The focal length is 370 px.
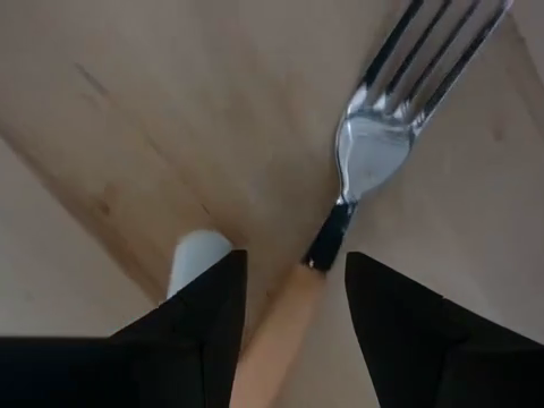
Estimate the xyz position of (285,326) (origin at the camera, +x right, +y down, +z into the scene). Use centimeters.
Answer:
(0.4, 4.0, 12.0)

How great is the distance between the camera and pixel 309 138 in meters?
0.108

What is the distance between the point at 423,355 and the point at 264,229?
0.059 m

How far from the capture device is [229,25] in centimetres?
9.9

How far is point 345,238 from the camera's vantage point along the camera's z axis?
0.377 feet

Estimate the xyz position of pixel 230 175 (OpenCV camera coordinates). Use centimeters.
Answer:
(-1.2, -0.9, 10.8)

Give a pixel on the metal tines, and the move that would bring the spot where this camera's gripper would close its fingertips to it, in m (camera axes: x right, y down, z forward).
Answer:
(400, 77), offset (0.027, -0.056, -0.004)

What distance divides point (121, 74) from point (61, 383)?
0.087m

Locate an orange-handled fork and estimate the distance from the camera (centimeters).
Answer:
(292,317), 12.0 centimeters

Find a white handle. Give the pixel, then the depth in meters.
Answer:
(197, 255), 0.110 meters

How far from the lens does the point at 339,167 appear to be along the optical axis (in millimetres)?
110

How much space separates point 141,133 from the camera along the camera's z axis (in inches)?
4.10

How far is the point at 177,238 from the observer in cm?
11.2

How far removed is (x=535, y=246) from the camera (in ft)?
0.394

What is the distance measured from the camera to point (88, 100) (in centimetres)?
10.1

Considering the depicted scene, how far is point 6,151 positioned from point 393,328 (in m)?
0.112

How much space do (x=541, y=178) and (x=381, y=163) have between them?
0.172 feet
